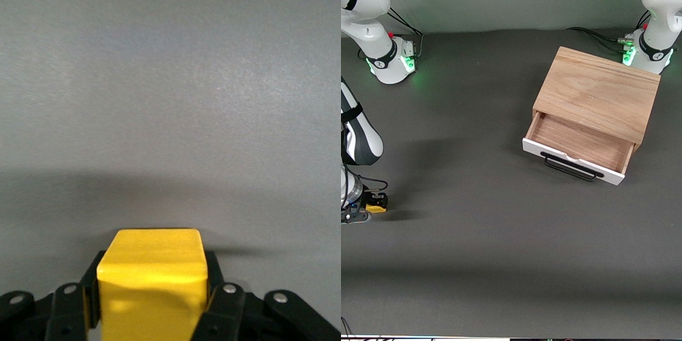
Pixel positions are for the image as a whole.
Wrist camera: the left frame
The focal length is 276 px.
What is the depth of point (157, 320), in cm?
12.1
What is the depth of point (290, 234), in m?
0.178
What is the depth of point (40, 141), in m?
0.168
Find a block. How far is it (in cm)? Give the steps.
Pixel: (152, 280)
Edges: (98, 284), (208, 284)
Span in pixels = 208 - 98 = 110 px
Real span ≈ 4.8 cm
Distance = focal length × real span / span in pixels = 276 × 4.8 / 110 = 12.0 cm
